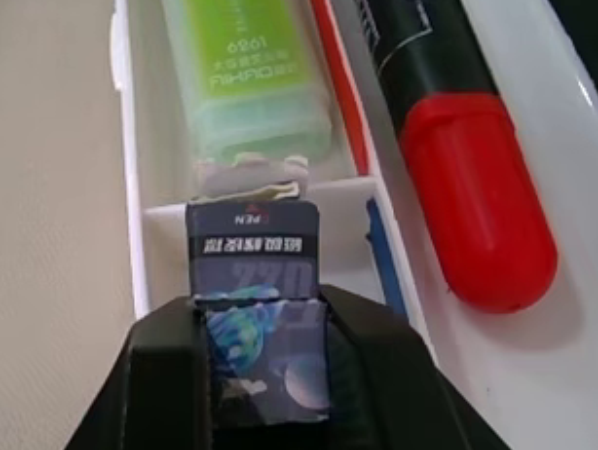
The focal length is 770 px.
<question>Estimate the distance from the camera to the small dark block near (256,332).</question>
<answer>8.9 centimeters</answer>
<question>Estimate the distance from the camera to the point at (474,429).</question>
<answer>7.1 centimeters</answer>
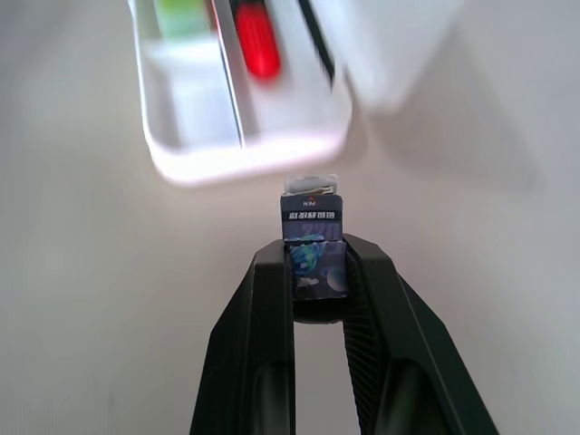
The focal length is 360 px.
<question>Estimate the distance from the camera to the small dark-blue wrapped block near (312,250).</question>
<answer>8.6 centimeters</answer>
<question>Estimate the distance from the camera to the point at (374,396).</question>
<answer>6.4 centimeters</answer>
